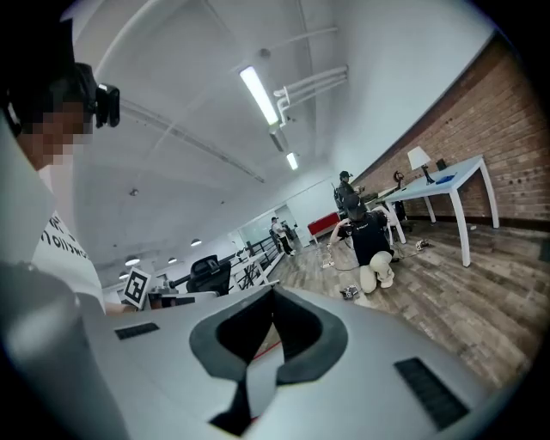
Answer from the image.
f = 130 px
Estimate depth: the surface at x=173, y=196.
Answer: 361.8 centimetres.
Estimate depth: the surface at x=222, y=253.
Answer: 537.7 centimetres.
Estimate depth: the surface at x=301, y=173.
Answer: 520.8 centimetres.
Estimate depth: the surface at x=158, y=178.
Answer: 258.8 centimetres.
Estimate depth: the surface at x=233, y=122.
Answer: 226.7 centimetres.
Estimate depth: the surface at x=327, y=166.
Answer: 495.2 centimetres.
